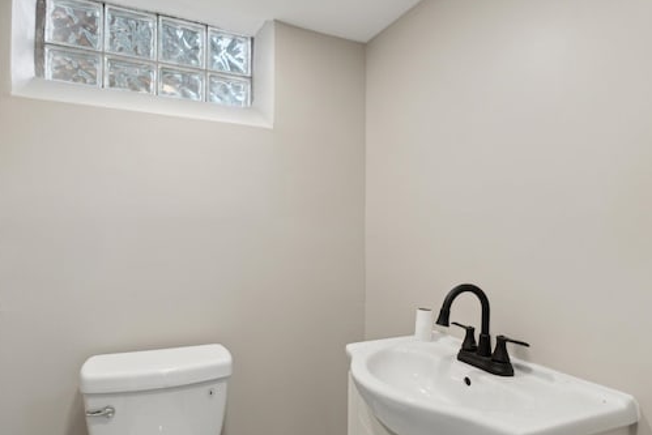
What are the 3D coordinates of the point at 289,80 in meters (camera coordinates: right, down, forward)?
(-0.17, -0.61, 1.71)

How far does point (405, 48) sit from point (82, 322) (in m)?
1.66

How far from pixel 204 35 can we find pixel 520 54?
4.31ft

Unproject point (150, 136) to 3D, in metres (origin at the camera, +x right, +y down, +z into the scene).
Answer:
(-0.68, -0.31, 1.46)

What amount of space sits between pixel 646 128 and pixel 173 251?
1.48m

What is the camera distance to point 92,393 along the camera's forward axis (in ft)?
3.80

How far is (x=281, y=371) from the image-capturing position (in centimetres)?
167

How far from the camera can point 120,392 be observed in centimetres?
118

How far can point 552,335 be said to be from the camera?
3.55 ft

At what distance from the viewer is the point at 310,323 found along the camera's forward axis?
1.74m

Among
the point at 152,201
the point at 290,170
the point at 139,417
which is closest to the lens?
the point at 139,417

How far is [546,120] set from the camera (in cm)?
111

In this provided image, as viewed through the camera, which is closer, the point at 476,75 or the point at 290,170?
the point at 476,75

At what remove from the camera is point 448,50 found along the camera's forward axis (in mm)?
1438

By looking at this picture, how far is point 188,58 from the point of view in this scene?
1708 millimetres

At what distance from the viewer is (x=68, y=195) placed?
1332 millimetres

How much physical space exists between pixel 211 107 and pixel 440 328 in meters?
1.29

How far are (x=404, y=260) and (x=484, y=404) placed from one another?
666 millimetres

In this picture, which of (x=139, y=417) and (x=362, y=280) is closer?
(x=139, y=417)

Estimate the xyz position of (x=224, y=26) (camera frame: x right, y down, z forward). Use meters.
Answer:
(-0.47, -0.88, 1.76)

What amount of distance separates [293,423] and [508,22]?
68.3 inches

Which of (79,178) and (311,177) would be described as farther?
(311,177)

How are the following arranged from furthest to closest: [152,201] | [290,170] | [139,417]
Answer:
1. [290,170]
2. [152,201]
3. [139,417]
